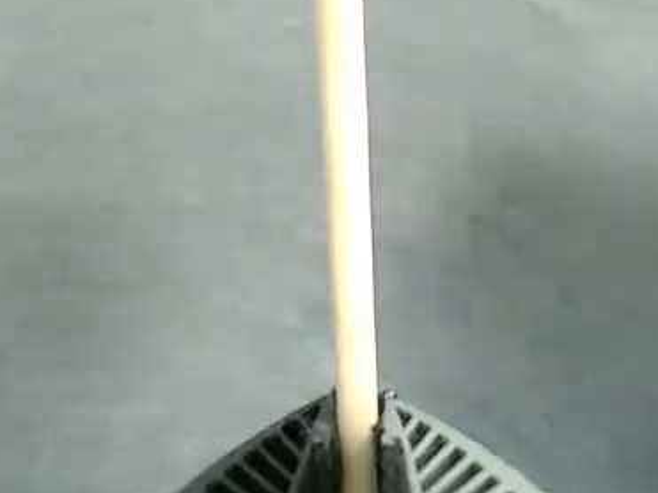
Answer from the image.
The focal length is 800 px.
am i right that the spot at (621,327) is further from camera than the spot at (375,160)
Write 1 for yes and 0 for no.
Answer:
0
What's the depth to the spot at (31,153)?
Answer:
~410 mm.
What's the depth of the spot at (114,224) in this frame?
Answer:
~385 mm.
Estimate the camera's range to the spot at (424,45).
Answer:
~371 mm.
How far is the spot at (31,153) from the spot at (424,45)?
Answer:
~199 mm.
